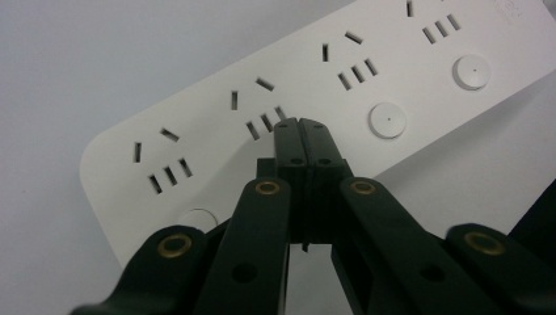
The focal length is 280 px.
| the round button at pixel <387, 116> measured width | 1.5 cm. |
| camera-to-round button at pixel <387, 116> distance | 11.1 cm. |
